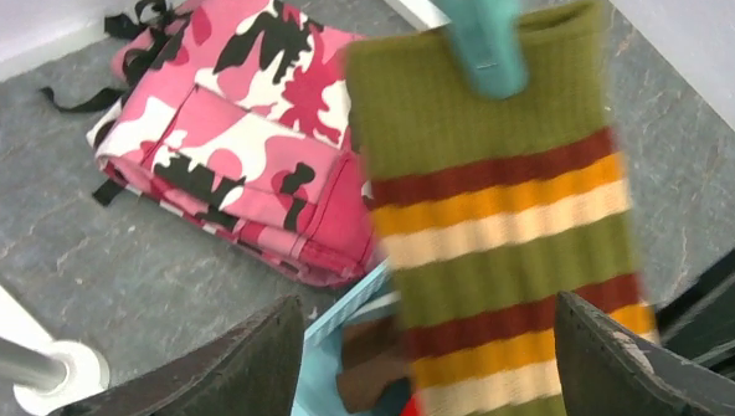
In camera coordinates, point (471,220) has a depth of 16 cm.
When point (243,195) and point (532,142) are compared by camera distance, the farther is point (243,195).
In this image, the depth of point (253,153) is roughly 52 cm.
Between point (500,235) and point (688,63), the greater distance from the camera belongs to point (688,63).
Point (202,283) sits 50 cm from the camera.
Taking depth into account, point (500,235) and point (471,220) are 1 cm apart.
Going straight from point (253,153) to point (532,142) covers 40 cm.
